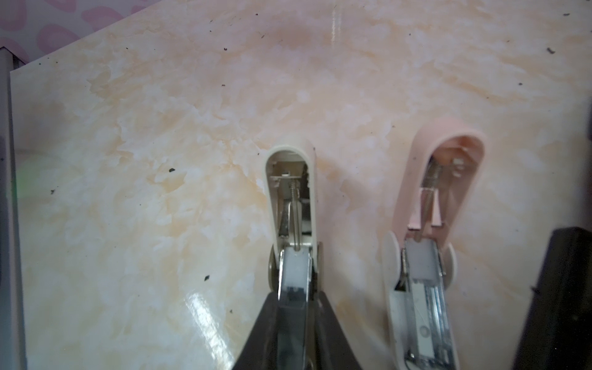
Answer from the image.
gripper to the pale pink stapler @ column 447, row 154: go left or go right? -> right
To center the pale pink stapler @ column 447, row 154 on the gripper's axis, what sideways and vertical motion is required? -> right by 6.0 centimetres; up by 6.2 centimetres
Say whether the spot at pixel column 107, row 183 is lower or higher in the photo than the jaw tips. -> higher
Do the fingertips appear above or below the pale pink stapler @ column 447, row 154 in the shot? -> below
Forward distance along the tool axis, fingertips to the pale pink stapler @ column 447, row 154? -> 1.3 centimetres
